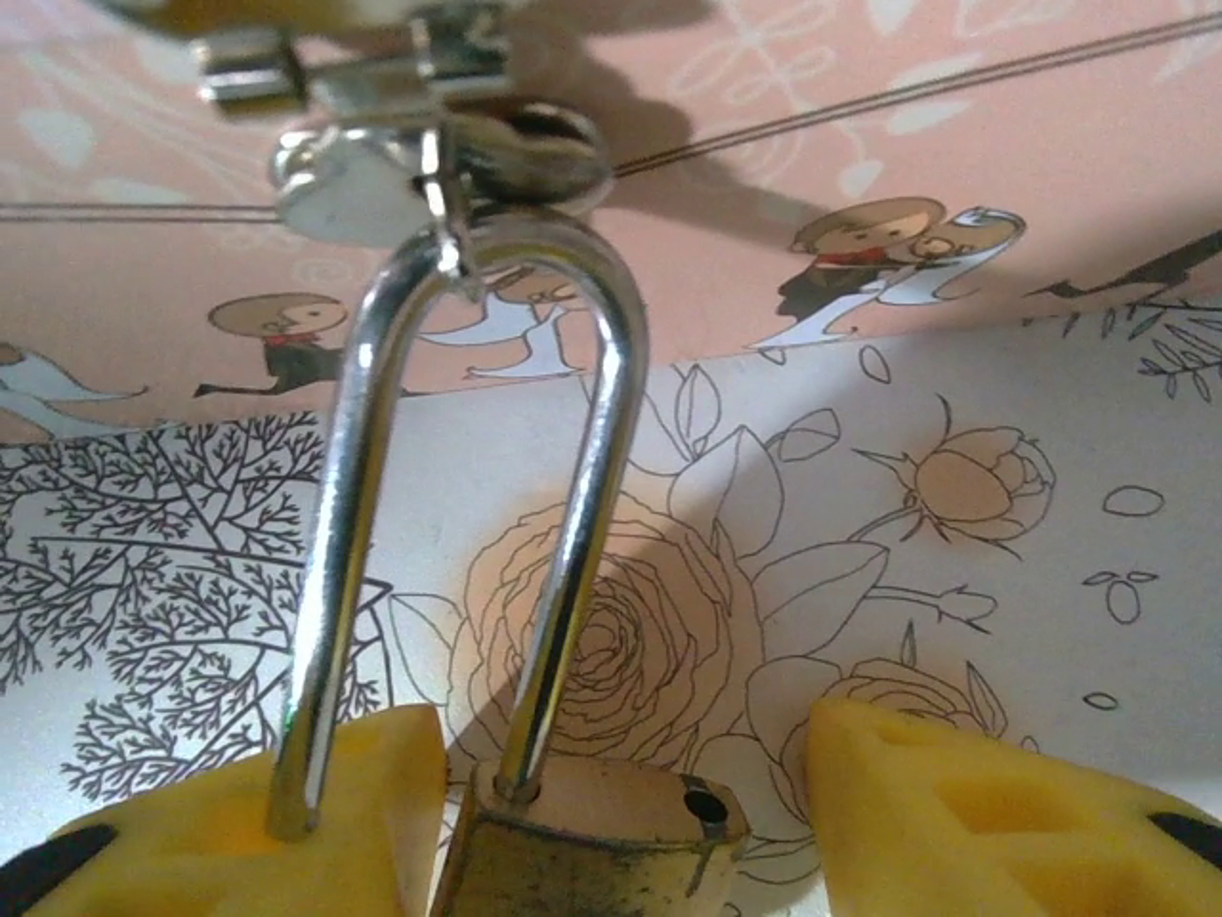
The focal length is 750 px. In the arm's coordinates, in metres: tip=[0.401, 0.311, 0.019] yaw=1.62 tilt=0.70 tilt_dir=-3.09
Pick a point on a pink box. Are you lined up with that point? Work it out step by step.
Pink box: pixel (764, 172)
Going straight down, the gripper lands at: (626, 742)
Offset right in the image: about 0.013 m
Offset up in the image: about 0.052 m
Image right, in the arm's axes = (cos(yaw), sin(yaw)) = (cos(1.62), sin(1.62)) = (-0.049, 0.999)
Image up, in the arm's axes = (-sin(yaw), cos(yaw)) = (-0.999, -0.049)
Move = offset right * image right + offset up * image up = 0.013 * (-0.049, 0.999) + 0.052 * (-0.999, -0.049) = (-0.053, 0.010) m
Goal = tip + move = (0.401, 0.311) + (-0.053, 0.010) = (0.348, 0.321) m
Distance to move = sqrt((-0.053)^2 + 0.010^2) = 0.054 m
Lined up (within 0.02 m)? 0.054 >= 0.02, so no
